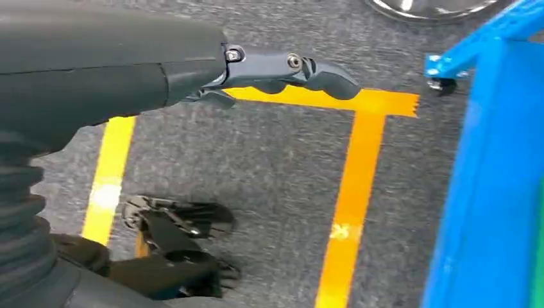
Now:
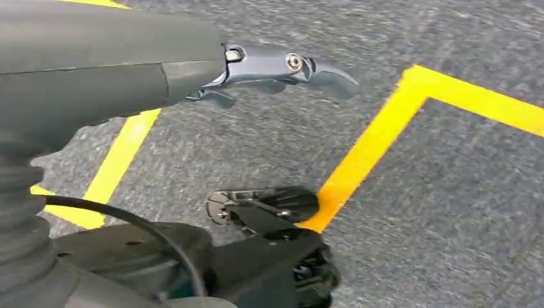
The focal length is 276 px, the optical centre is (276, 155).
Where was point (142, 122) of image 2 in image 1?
hidden
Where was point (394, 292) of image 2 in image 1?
out of view
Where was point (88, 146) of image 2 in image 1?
hidden
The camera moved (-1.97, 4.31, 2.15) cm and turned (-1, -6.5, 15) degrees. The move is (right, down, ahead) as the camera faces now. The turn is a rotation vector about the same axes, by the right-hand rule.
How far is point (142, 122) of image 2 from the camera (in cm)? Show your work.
In image 1: hidden, so can't triangulate
Depth: about 56.4 cm
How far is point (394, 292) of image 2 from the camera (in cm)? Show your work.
In image 1: out of view, so can't triangulate
Depth: about 52.6 cm
